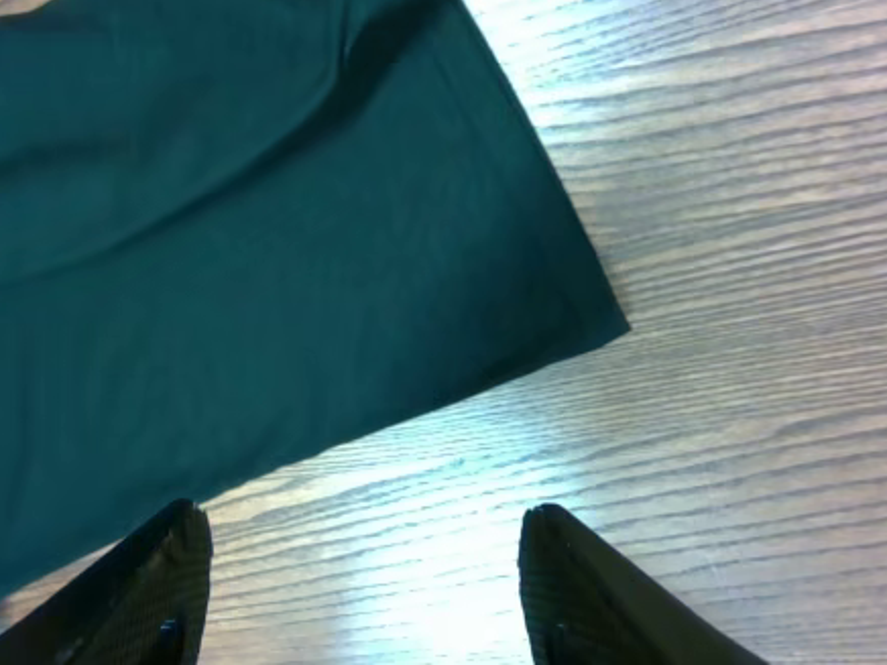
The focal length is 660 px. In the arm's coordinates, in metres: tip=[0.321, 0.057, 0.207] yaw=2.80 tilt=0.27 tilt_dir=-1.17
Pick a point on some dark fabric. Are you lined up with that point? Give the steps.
Dark fabric: pixel (149, 228)
Going straight down, the gripper lands at: (451, 266)
Error right in the image ≈ -0.149 m
Error up in the image ≈ 0.013 m
Image right, in the arm's axes = (cos(yaw), sin(yaw)) = (cos(2.80), sin(2.80)) = (-0.942, 0.335)
Image up, in the arm's axes = (-sin(yaw), cos(yaw)) = (-0.335, -0.942)
Move = error right * image right + error up * image up = -0.149 * (-0.942, 0.335) + 0.013 * (-0.335, -0.942) = (0.136, -0.062) m
Goal = tip + move = (0.321, 0.057) + (0.136, -0.062) = (0.457, -0.005) m
Distance to move = sqrt(0.136^2 + (-0.062)^2) = 0.149 m
Lined up (within 0.02 m)? 0.149 >= 0.02, so no
